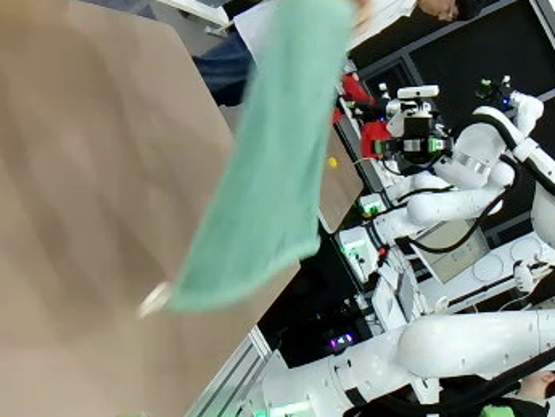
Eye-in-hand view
(1) I need to know which of pixel (x=322, y=393) and pixel (x=49, y=107) is farther from the camera.
Solution: pixel (x=322, y=393)
(2) Guess how far pixel (x=473, y=268) is from the lens.
Solution: 347.0 cm
(3) Say whether pixel (x=8, y=326) sits closer to the lens than pixel (x=137, y=355) does. (Y/N)
Solution: Y
